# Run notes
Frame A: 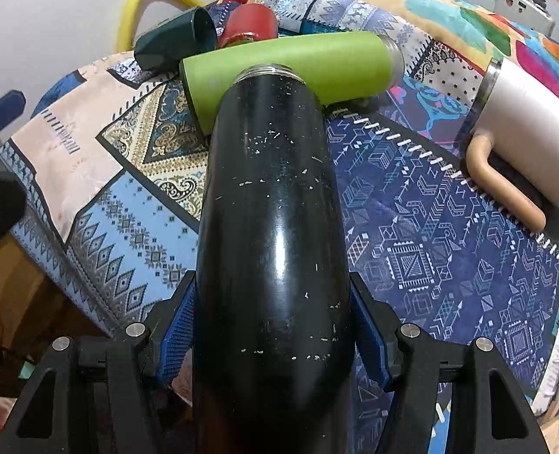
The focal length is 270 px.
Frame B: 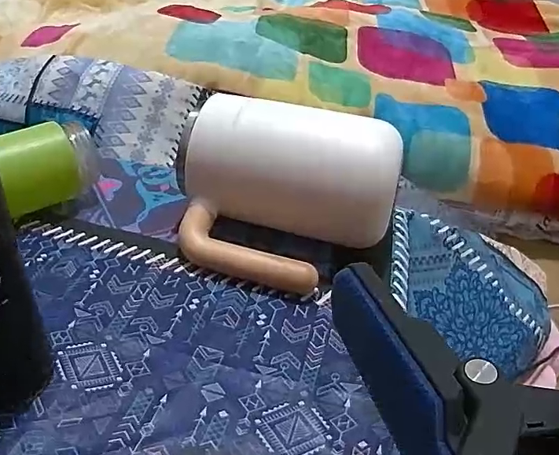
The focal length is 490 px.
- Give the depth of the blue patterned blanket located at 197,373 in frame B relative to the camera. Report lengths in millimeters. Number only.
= 241
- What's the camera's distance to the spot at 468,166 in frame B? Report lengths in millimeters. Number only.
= 592
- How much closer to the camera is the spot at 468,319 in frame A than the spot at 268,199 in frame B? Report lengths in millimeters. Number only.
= 169
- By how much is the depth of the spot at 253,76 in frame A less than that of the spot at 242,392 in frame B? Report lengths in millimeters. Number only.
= 110
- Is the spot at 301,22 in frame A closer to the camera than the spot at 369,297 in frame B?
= no
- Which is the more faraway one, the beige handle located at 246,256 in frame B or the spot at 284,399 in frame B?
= beige handle located at 246,256 in frame B
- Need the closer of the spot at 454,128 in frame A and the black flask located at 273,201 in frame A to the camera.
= black flask located at 273,201 in frame A
